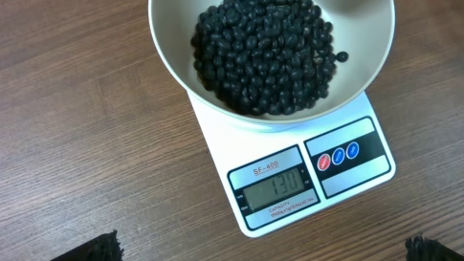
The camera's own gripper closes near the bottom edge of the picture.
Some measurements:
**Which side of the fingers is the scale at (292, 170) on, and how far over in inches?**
Right 0.7 in.

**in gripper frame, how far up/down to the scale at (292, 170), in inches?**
Down 2.8 in.

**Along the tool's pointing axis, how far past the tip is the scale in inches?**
6.5 in.

